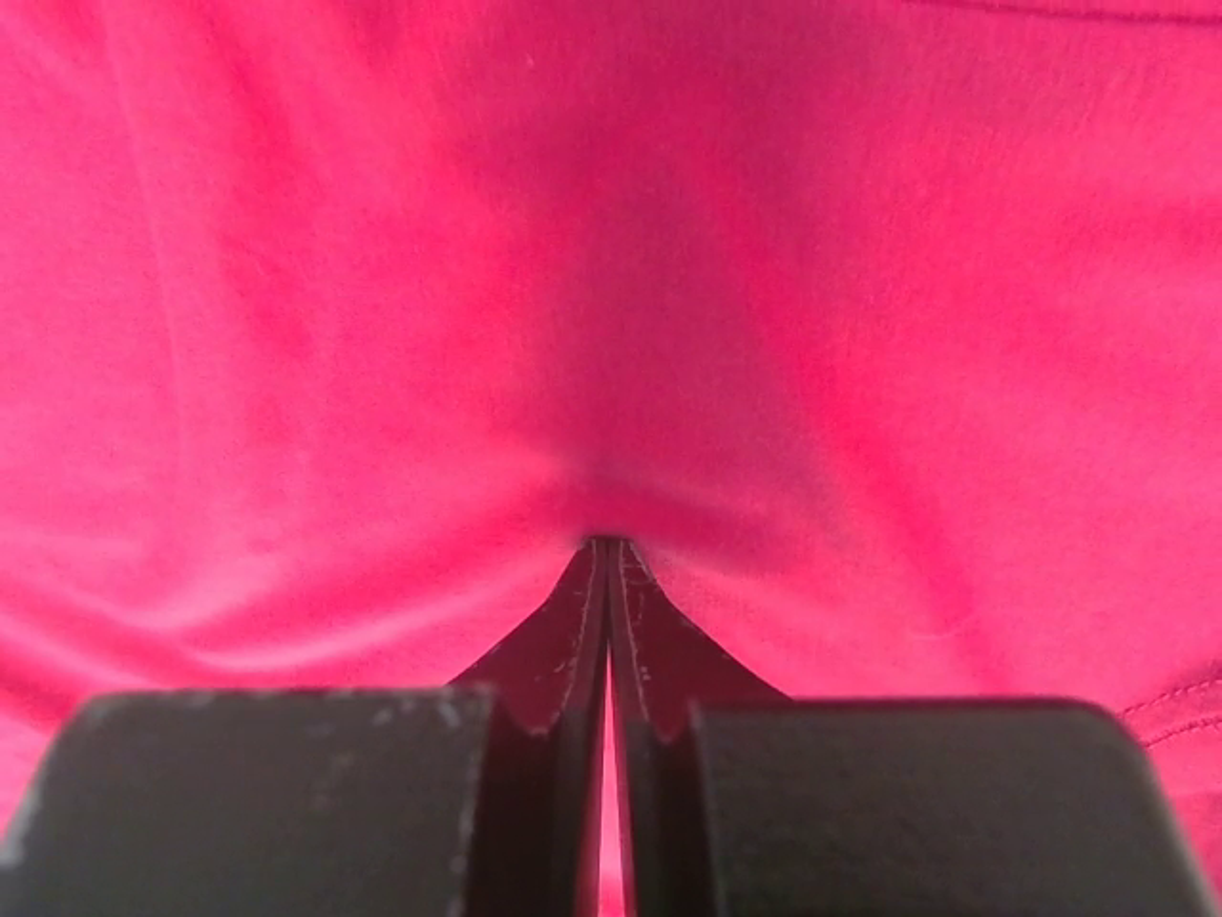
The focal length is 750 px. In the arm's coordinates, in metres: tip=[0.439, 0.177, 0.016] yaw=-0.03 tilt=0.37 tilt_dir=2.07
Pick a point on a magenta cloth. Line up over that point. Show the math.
Magenta cloth: at (816, 297)
Spot straight below the gripper: (606, 556)
Offset right in the image: about 0.033 m
Offset up in the image: about 0.057 m
Image right, in the arm's axes = (cos(yaw), sin(yaw)) = (cos(-0.03), sin(-0.03)) = (1.000, -0.030)
Image up, in the arm's axes = (-sin(yaw), cos(yaw)) = (0.030, 1.000)
Move = offset right * image right + offset up * image up = 0.033 * (1.000, -0.030) + 0.057 * (0.030, 1.000) = (0.035, 0.056) m
Target = tip + move = (0.439, 0.177) + (0.035, 0.056) = (0.474, 0.233) m
Length of the move = sqrt(0.035^2 + 0.056^2) = 0.066 m
Lined up before moving (within 0.02 m)? 0.066 >= 0.02, so no
